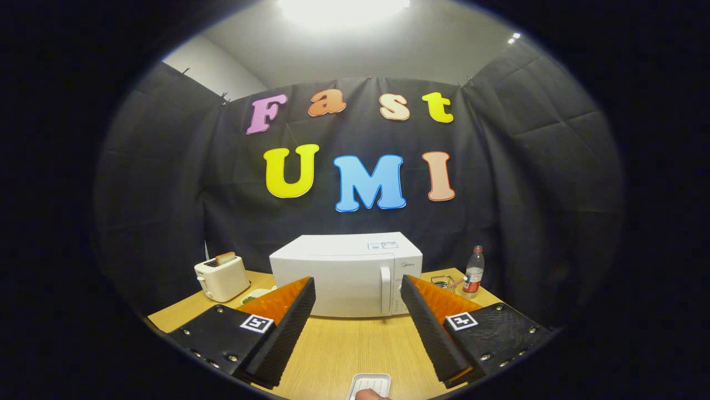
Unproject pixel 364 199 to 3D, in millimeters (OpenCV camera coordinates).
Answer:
(20, -44, 863)

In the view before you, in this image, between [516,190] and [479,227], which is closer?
[516,190]

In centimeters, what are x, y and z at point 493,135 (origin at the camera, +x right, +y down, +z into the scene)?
(72.3, -44.7, 71.2)

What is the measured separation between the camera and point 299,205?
0.87 metres

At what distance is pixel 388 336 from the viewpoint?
0.34m

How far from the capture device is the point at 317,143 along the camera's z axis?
88.3 cm

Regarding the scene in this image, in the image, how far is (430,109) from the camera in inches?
34.94

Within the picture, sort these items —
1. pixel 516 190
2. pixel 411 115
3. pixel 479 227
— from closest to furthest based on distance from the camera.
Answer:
1. pixel 516 190
2. pixel 479 227
3. pixel 411 115

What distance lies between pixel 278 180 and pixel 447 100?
1.18 m

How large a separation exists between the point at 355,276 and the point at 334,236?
0.25 meters

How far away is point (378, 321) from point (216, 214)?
101.0 cm

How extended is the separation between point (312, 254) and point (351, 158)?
60.1cm

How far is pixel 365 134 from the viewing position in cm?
87.6

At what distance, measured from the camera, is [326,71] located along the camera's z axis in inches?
42.10

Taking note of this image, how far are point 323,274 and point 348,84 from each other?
3.911 feet

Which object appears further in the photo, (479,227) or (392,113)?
(392,113)

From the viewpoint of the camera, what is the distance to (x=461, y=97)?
2.779ft

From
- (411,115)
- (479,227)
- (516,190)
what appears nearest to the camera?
(516,190)

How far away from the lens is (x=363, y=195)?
33.98 inches

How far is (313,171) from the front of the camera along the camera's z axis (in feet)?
2.87

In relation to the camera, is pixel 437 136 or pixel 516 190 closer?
pixel 516 190

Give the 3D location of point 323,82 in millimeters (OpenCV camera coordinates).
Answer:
(-244, -946, 912)

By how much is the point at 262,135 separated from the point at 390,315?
1157 millimetres
